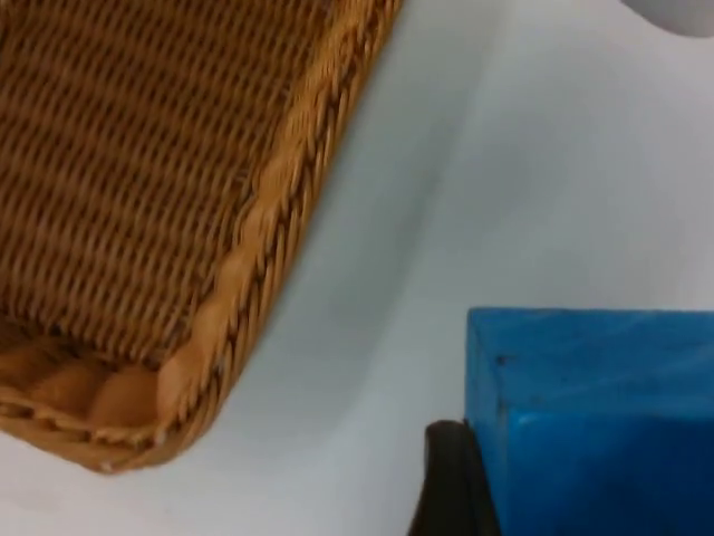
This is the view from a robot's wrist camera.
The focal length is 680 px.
1. Is the spot at pixel x=89, y=225 further back in the scene than the spot at pixel x=613, y=27? Answer yes or no.
No.
2. In terms of distance from the camera, by what margin does the spot at pixel x=48, y=194 exceed the spot at pixel x=512, y=346 (millimetres)?
203
3. Could you estimate how far the spot at pixel x=648, y=171 is from the camera (millimetres)?
354
4. How far apart, point to point, are the spot at pixel x=330, y=338 and the spot at pixel x=48, y=194 (millimetres)?
144
